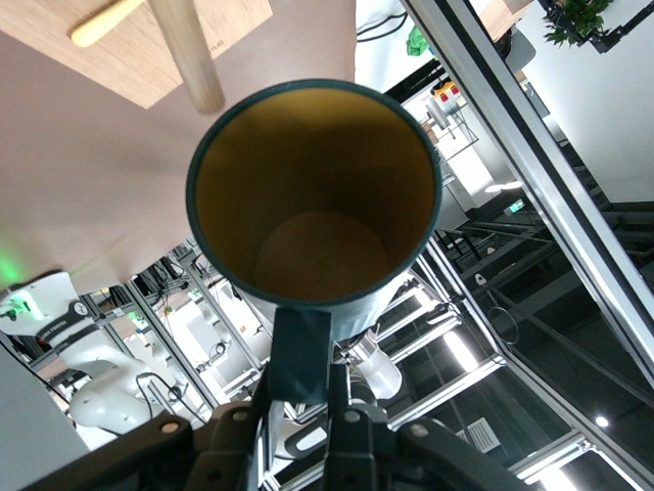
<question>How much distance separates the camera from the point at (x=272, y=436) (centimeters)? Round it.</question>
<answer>14 cm.</answer>
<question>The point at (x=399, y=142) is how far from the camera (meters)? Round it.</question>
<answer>0.14 m.</answer>
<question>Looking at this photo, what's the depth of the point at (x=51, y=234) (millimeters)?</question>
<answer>823 mm.</answer>
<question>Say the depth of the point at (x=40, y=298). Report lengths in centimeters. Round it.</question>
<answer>98 cm.</answer>
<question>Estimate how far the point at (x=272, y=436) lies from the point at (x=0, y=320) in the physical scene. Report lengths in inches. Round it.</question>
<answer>48 in.</answer>
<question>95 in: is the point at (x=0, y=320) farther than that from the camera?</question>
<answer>No.</answer>
